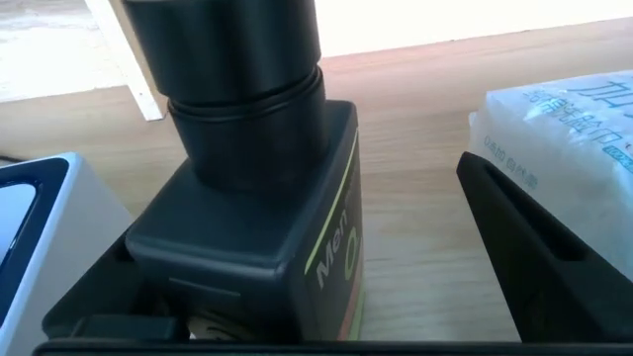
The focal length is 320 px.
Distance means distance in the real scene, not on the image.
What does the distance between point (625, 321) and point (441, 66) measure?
0.928 feet

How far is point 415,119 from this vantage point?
24.8 cm

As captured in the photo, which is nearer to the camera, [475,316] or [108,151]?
[475,316]

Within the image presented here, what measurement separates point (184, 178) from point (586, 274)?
0.091m

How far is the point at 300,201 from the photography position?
6.2 centimetres

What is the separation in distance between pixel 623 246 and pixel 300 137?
4.67 inches

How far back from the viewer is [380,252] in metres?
0.169

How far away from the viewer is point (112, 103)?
332mm

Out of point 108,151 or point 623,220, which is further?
point 108,151

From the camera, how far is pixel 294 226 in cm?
5.8

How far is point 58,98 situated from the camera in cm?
36.5

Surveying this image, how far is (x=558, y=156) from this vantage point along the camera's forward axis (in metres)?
0.131

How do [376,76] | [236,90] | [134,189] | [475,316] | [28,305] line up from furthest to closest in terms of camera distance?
[376,76] > [134,189] > [475,316] > [28,305] > [236,90]

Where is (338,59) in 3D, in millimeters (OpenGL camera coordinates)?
(25, 125, -339)

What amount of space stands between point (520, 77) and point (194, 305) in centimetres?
31.3

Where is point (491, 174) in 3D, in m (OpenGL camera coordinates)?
(0.058, 0.001, -0.105)

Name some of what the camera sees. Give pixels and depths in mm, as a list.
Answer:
- black bottle [242, 118]: 56 mm
- tissue pack [564, 118]: 137 mm

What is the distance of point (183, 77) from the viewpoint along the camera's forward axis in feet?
0.174
